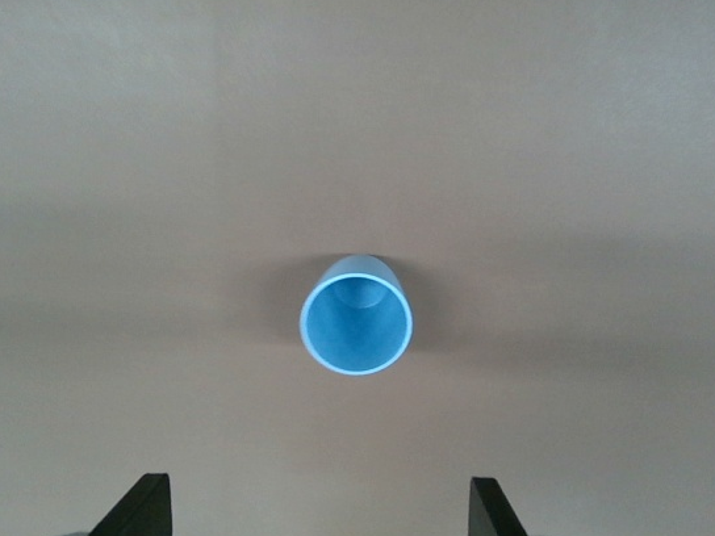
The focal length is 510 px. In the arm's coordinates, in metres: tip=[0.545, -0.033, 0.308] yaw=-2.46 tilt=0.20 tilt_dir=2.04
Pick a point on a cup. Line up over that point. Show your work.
Cup: pixel (355, 314)
Spot straight below the gripper: (356, 266)
Gap right in the image ≈ -0.001 m
Gap up in the image ≈ -0.041 m
Image right, in the arm's axes = (cos(yaw), sin(yaw)) = (cos(-2.46), sin(-2.46)) = (-0.777, -0.630)
Image up, in the arm's axes = (-sin(yaw), cos(yaw)) = (0.630, -0.777)
Move = gap right × image right + gap up × image up = -0.001 × (-0.777, -0.630) + (-0.041) × (0.630, -0.777) = (-0.025, 0.032) m
New position = tip + move = (0.545, -0.033) + (-0.025, 0.032) = (0.520, -0.001) m
Distance to move = √((-0.025)² + 0.032²) = 0.041 m
Lined up already (within 0.02 m)? 0.041 ≥ 0.02, so no
